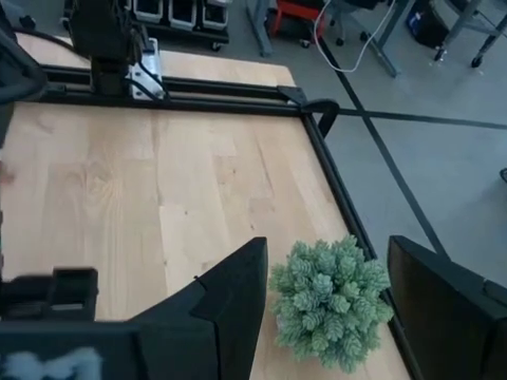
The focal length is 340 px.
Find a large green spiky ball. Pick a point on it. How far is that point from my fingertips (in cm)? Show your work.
Where the fingertips would meet: at (327, 250), depth ~ 10.9 cm
Large green spiky ball: at (331, 310), depth ~ 36.6 cm
Ahead = object depth - fingertip depth = 36.6 - 10.9 = 25.7 cm
Right of the fingertips ~ 2.9 cm
Down from the fingertips ~ 10.9 cm
Distance = sqrt(ahead**2 + right**2 + down**2) = sqrt(25.7**2 + 2.9**2 + 10.9**2) = 28.1 cm
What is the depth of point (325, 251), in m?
0.391
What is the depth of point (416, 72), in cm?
312.8
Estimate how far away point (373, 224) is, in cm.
177.8
